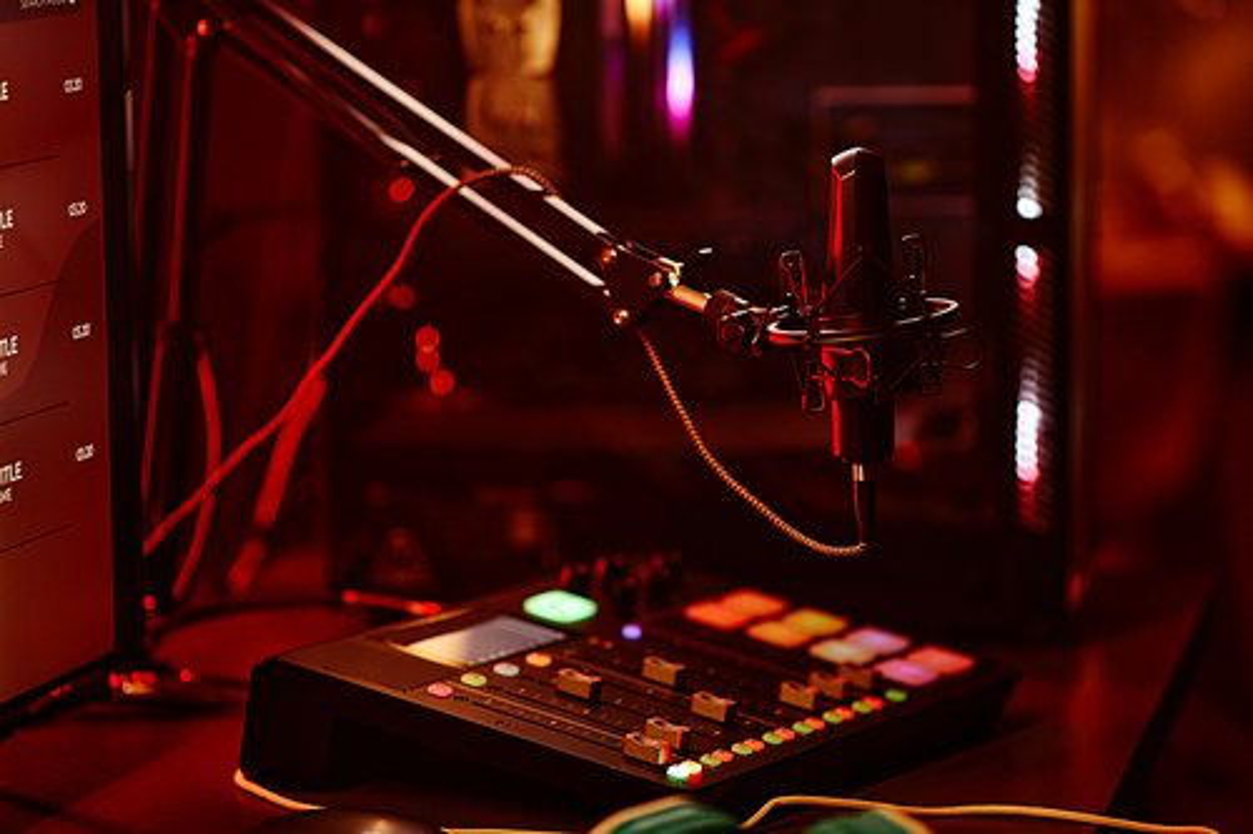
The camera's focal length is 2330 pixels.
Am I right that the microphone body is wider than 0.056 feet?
Yes

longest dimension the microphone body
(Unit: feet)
Roughly 0.5 feet

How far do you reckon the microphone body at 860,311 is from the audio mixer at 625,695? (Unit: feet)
Roughly 0.9 feet

